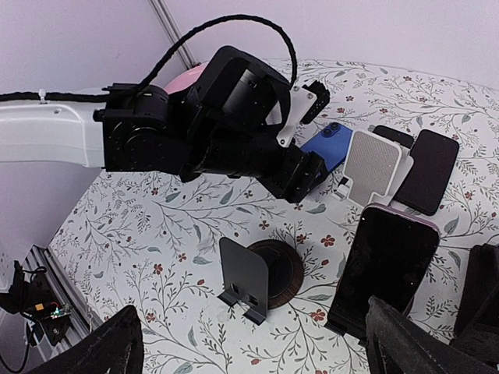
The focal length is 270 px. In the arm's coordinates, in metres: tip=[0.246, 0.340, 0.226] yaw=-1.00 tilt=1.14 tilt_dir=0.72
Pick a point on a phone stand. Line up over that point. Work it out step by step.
Phone stand: pixel (263, 272)
Going straight down, the gripper lands at: (314, 346)
Offset right in the image ≈ -0.035 m
Offset up in the image ≈ 0.072 m
Image right, in the arm's axes = (cos(yaw), sin(yaw)) = (cos(-1.00), sin(-1.00)) = (0.540, -0.841)
Image up, in the arm's axes = (-sin(yaw), cos(yaw)) = (0.841, 0.540)
Move = offset right × image right + offset up × image up = -0.035 × (0.540, -0.841) + 0.072 × (0.841, 0.540) = (0.042, 0.068) m
New position = tip + move = (0.246, 0.340) + (0.042, 0.068) = (0.288, 0.408) m
Length of the move = √(0.042² + 0.068²) = 0.080 m
Lined up to begin with (within 0.02 m)? 0.080 ≥ 0.02, so no
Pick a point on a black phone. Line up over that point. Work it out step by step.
Black phone: pixel (433, 152)
Going straight down, the gripper lands at: (314, 346)
Offset right in the image ≈ 0.223 m
Offset up in the image ≈ 0.224 m
Image right, in the arm's axes = (cos(yaw), sin(yaw)) = (cos(-1.00), sin(-1.00)) = (0.540, -0.841)
Image up, in the arm's axes = (-sin(yaw), cos(yaw)) = (0.841, 0.540)
Move = offset right × image right + offset up × image up = 0.223 × (0.540, -0.841) + 0.224 × (0.841, 0.540) = (0.309, -0.067) m
New position = tip + move = (0.246, 0.340) + (0.309, -0.067) = (0.555, 0.273) m
Length of the move = √(0.309² + (-0.067)²) = 0.316 m
Lined up to begin with (within 0.02 m)? 0.316 ≥ 0.02, so no
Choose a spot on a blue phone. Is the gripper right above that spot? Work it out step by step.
Blue phone: pixel (330, 143)
Going straight down, the gripper lands at: (314, 346)
Offset right in the image ≈ 0.068 m
Offset up in the image ≈ 0.289 m
Image right, in the arm's axes = (cos(yaw), sin(yaw)) = (cos(-1.00), sin(-1.00)) = (0.540, -0.841)
Image up, in the arm's axes = (-sin(yaw), cos(yaw)) = (0.841, 0.540)
Move = offset right × image right + offset up × image up = 0.068 × (0.540, -0.841) + 0.289 × (0.841, 0.540) = (0.280, 0.099) m
New position = tip + move = (0.246, 0.340) + (0.280, 0.099) = (0.526, 0.439) m
Length of the move = √(0.280² + 0.099²) = 0.297 m
Lined up (within 0.02 m)? 0.297 ≥ 0.02, so no
